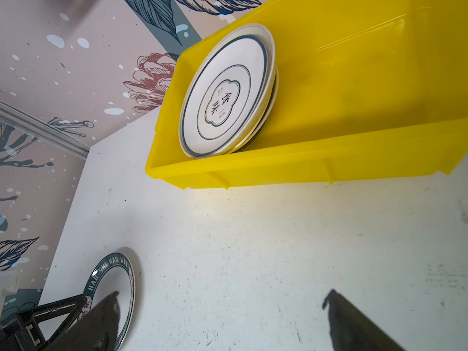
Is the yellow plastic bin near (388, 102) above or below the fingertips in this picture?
Above
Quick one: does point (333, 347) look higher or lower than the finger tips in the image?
Lower
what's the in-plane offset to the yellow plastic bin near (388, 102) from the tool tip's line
Right: 20.1cm / up: 5.6cm
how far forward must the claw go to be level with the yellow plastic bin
20.5cm
